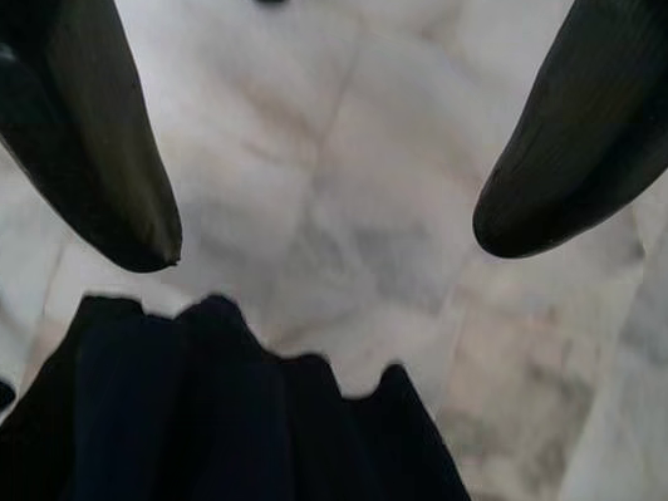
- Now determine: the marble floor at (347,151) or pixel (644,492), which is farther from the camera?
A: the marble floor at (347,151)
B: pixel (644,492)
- B
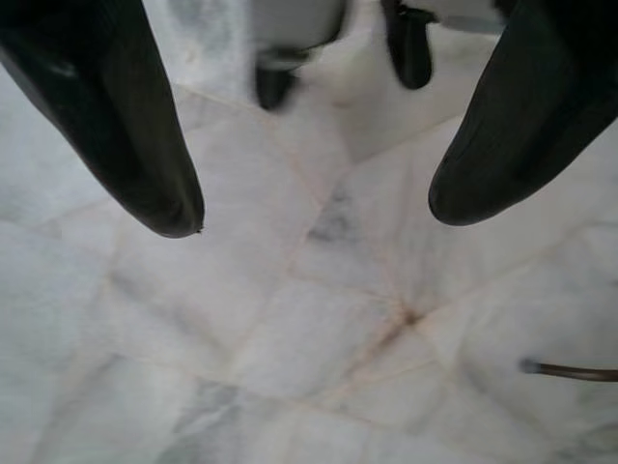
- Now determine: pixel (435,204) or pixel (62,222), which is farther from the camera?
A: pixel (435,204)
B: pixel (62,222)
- B
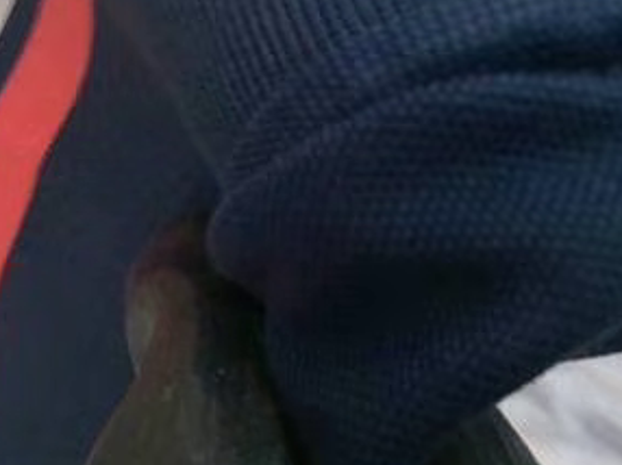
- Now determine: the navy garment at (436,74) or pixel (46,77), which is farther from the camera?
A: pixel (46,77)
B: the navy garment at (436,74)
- A
